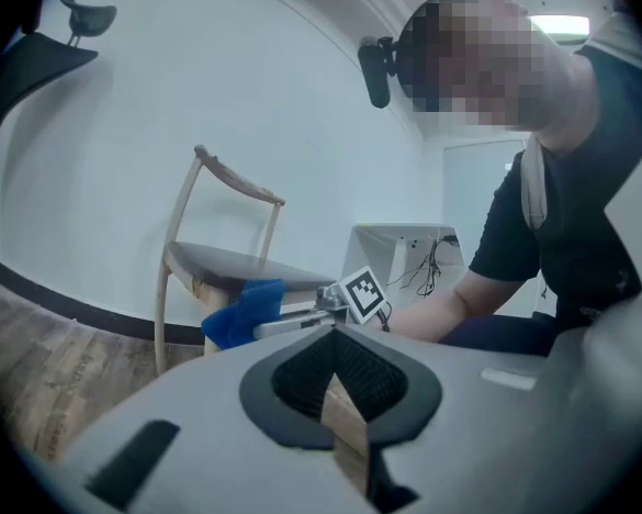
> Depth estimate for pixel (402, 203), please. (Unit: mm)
About 1487 mm from the camera.
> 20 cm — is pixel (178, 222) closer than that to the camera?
no
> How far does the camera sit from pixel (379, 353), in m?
0.073 m from the camera.
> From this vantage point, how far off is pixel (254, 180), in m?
Approximately 0.661 m.
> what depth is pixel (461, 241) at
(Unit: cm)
Depth: 146.0 cm.
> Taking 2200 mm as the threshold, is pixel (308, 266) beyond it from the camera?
no
